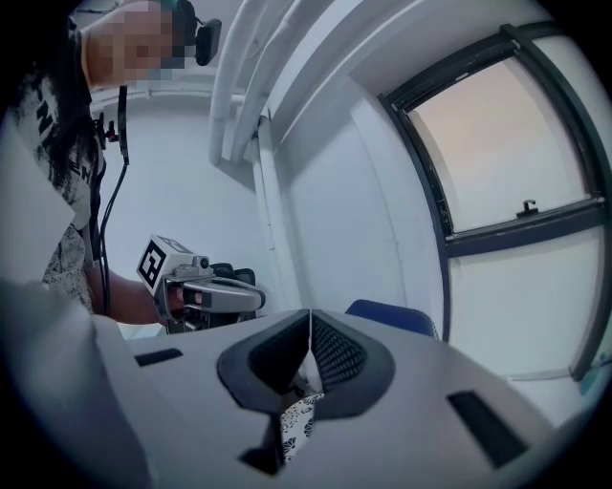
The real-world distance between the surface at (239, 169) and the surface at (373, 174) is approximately 1184 mm.
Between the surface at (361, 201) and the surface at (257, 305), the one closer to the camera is the surface at (257, 305).
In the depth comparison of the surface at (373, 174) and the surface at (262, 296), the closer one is the surface at (262, 296).
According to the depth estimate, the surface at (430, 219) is 503 mm from the camera.
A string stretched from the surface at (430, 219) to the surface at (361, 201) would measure 312 mm.
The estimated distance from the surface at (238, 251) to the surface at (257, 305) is 1040 mm.
